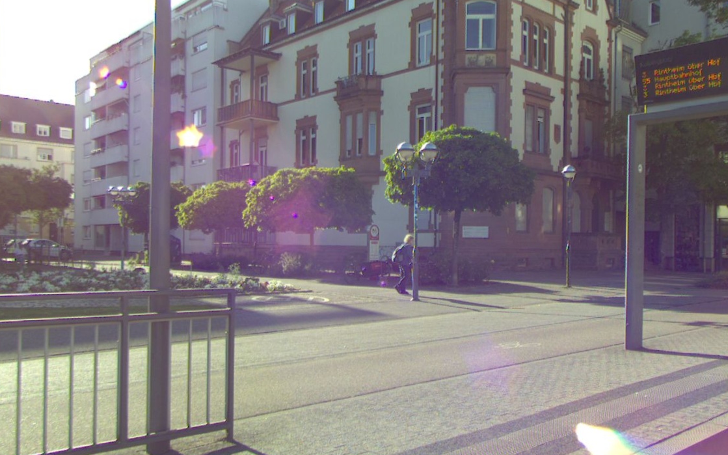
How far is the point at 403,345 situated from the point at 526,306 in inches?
270

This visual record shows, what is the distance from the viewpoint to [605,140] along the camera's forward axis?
35802mm

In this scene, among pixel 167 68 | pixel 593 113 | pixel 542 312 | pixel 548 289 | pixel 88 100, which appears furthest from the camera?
pixel 88 100

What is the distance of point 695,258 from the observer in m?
37.7

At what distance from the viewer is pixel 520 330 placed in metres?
9.82

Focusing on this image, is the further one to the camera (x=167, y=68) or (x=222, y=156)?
(x=222, y=156)

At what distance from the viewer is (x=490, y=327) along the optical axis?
34.2 feet

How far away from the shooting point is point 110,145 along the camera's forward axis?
195ft

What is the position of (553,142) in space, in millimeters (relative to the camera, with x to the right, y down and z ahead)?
(9543, -4093, 33028)

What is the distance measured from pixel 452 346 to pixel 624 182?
30.8 metres

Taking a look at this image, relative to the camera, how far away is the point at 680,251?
3823 centimetres

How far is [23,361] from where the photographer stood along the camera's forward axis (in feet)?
25.6

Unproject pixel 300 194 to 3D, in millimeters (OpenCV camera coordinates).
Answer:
(-2687, -1302, 27044)

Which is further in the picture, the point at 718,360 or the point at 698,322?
the point at 698,322

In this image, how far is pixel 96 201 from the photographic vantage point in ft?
210

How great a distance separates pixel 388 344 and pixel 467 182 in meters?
11.9

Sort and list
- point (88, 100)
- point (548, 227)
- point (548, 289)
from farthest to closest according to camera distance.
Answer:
1. point (88, 100)
2. point (548, 227)
3. point (548, 289)

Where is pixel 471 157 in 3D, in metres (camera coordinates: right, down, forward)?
(3.27, -2.03, 19.87)

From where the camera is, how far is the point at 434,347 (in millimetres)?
8065

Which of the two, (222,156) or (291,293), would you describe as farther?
(222,156)

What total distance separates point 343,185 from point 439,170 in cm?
704

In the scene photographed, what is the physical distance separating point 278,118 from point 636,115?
34.1 meters

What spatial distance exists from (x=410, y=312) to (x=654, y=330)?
5.22 m
